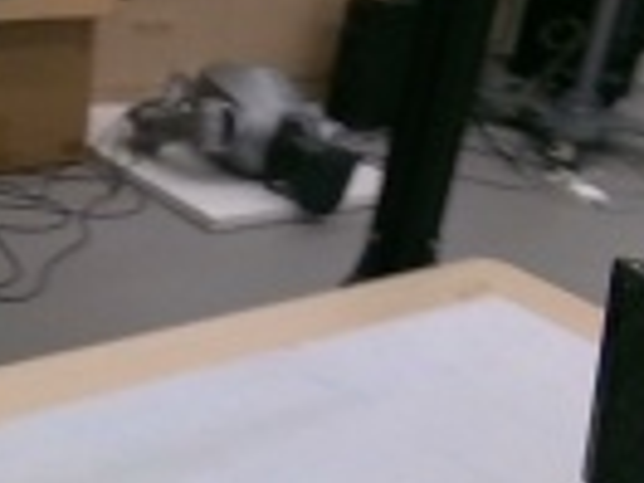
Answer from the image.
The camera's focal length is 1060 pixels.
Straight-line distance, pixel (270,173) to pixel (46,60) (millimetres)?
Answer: 631 mm
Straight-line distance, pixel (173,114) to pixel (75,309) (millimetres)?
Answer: 915 mm
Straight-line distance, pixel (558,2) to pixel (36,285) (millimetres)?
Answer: 2832 mm
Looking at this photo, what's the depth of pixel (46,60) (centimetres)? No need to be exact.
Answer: 257 cm
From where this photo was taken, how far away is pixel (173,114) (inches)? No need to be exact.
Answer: 110 in
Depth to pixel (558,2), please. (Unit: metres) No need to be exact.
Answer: 4.29 m
